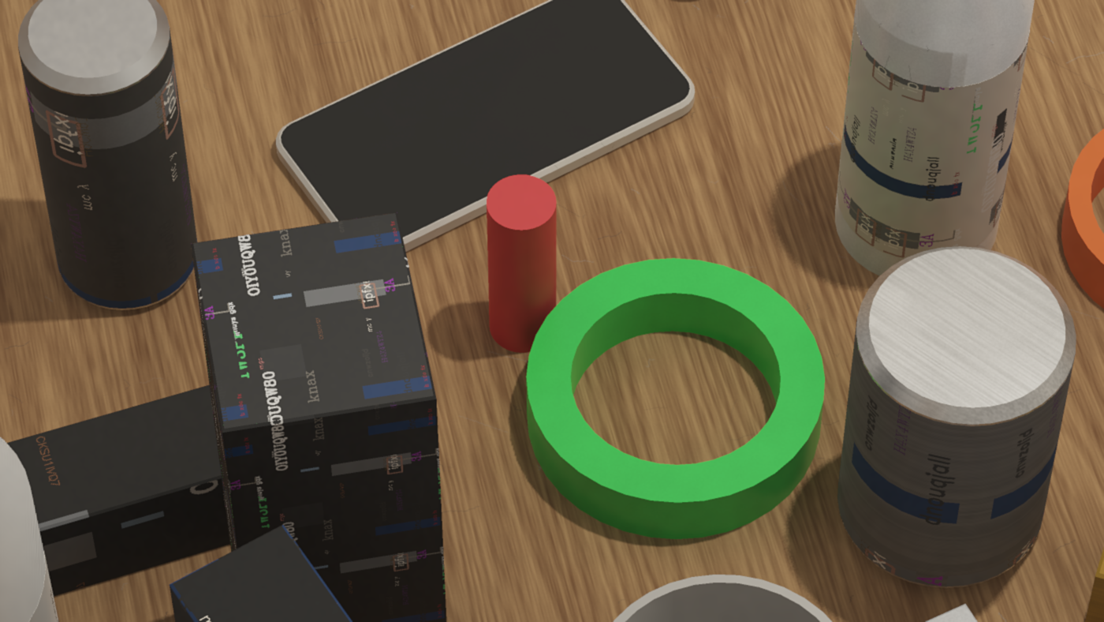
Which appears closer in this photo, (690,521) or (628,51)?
(690,521)

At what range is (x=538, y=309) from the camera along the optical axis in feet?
4.417

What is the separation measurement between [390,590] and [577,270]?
0.776 feet

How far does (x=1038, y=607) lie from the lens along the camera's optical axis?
4.266 ft

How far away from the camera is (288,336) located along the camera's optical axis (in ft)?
3.665

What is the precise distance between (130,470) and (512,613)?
0.471 feet

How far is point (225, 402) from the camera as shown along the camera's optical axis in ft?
3.618

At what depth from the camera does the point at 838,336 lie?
1.370m

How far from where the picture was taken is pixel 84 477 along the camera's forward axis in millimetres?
1280

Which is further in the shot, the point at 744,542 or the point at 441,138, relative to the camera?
the point at 441,138

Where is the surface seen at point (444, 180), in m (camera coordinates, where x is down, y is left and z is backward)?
(-0.050, 0.041, -1.403)

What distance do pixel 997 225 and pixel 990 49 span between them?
0.124 m

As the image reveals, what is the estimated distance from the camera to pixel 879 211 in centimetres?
135.7

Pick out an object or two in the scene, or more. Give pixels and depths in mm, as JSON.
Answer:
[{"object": "cylinder", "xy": [520, 259], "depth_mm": 1319}]

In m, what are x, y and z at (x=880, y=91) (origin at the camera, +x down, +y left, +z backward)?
(-0.078, -0.117, -1.307)

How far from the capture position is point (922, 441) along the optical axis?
123.2 cm

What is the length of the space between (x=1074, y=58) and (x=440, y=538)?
1.344 feet

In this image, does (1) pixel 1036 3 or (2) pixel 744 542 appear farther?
(1) pixel 1036 3
